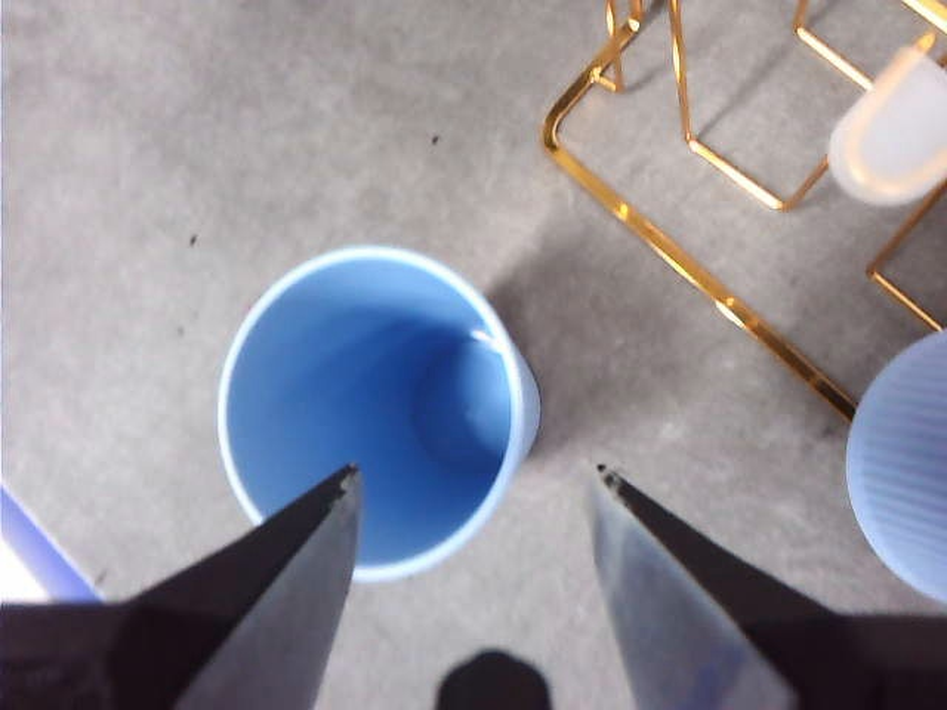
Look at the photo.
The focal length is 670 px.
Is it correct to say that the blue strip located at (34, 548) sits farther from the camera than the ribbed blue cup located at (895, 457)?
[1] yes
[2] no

[1] yes

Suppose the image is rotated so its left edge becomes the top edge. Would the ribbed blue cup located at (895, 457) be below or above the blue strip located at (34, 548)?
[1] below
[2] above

[1] below

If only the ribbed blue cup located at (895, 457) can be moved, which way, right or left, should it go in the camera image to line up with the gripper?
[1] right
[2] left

[2] left

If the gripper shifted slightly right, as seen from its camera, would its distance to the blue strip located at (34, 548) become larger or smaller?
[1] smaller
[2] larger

[2] larger

